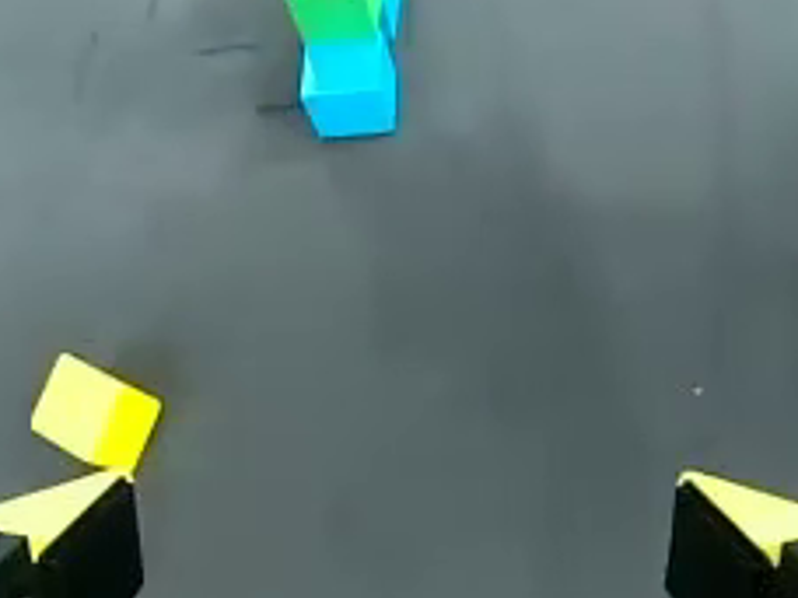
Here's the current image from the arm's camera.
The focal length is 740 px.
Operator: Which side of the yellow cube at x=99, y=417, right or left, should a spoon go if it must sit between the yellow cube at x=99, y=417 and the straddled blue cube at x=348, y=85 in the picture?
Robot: right
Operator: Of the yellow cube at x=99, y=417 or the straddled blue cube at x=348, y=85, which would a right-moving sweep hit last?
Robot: the straddled blue cube
